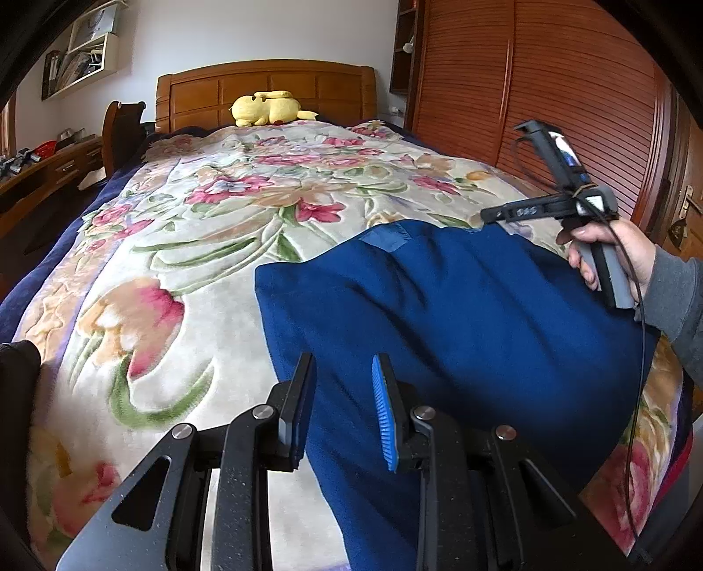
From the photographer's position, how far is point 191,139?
91.5 centimetres

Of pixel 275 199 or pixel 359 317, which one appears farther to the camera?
pixel 275 199

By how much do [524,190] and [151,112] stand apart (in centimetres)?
166.0

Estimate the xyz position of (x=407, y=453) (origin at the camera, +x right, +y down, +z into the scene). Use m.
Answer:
(0.017, 0.045, 0.064)

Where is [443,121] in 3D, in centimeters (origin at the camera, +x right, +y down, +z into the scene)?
(47.1, -83.3, 105.3)

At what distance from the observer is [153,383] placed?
153mm

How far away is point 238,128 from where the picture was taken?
1.00 metres

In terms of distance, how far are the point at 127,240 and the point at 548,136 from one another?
0.56 meters

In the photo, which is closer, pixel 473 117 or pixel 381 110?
pixel 473 117

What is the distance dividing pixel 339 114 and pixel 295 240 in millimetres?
1388

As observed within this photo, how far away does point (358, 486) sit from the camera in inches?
4.25

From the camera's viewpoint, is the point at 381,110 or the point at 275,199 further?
the point at 381,110

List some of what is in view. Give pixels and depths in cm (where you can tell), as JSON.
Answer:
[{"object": "floral bedspread", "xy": [211, 272], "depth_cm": 25.8}, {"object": "large dark blue garment", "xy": [439, 316], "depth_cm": 21.4}, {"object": "desk", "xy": [39, 175]}, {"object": "wooden headboard", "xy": [263, 88], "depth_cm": 108.9}]

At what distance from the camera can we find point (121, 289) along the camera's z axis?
8.80 inches

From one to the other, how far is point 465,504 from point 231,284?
253 mm

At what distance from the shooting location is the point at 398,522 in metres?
0.09

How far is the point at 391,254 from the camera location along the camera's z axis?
0.851 ft

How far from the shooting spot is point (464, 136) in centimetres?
97.0
